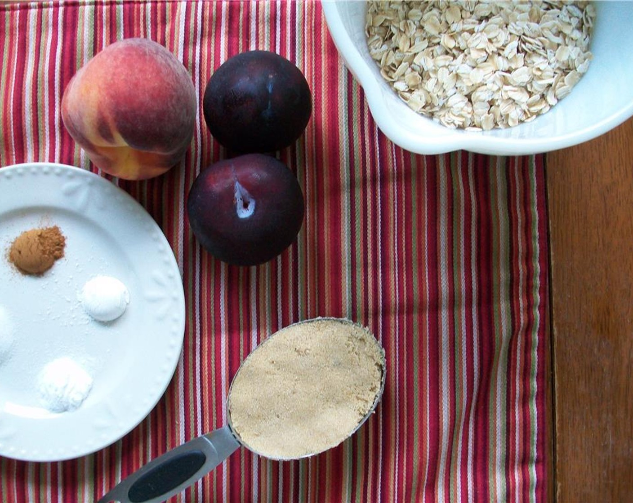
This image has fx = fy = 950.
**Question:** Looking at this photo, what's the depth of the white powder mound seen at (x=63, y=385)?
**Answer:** 52.6 cm, roughly.

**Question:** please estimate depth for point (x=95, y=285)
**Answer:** That's 52.7 cm.

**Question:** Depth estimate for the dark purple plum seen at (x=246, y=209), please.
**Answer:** I'd estimate 48.8 cm.

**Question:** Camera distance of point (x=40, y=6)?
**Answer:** Estimated at 53.7 cm.

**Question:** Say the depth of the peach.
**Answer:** It's 47.8 cm away.

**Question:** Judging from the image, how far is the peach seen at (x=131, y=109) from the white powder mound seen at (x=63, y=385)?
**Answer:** Best guess: 16.1 cm.

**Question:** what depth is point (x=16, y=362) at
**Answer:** That's 53.1 cm.

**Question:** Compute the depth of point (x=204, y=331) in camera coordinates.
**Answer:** 53.9 cm or so.

